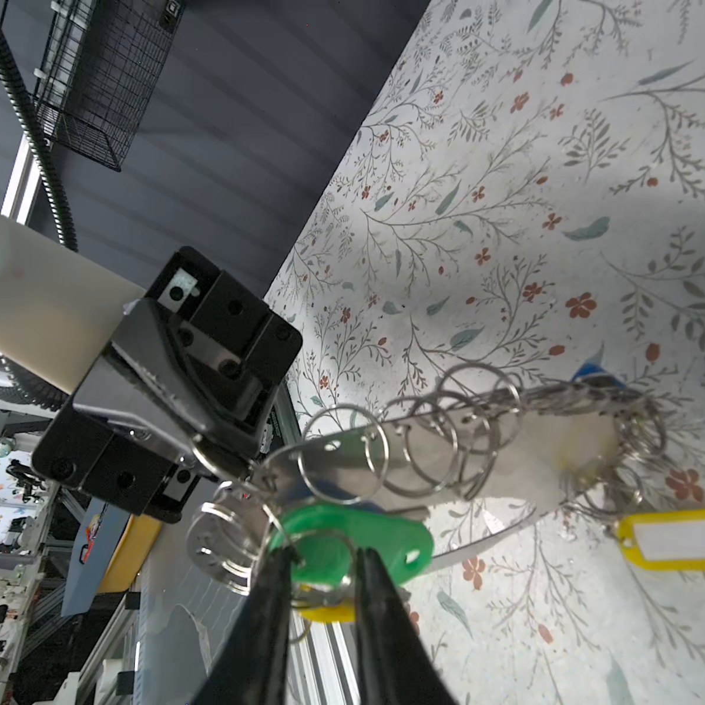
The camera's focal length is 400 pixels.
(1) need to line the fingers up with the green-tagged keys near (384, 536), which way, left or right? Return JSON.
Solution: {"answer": "right"}
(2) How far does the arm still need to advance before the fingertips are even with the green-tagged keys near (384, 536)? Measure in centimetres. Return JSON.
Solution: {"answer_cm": 2.0}
